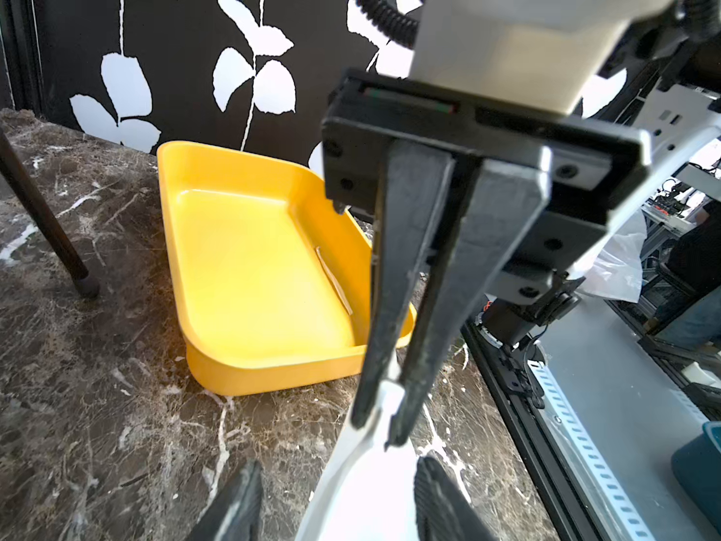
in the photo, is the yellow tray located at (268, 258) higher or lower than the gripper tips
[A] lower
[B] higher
B
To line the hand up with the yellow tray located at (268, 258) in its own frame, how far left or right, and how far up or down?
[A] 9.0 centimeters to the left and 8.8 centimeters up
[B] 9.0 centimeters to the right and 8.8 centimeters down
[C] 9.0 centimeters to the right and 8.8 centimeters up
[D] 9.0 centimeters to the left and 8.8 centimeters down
D
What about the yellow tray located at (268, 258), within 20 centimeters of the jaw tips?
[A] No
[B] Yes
A
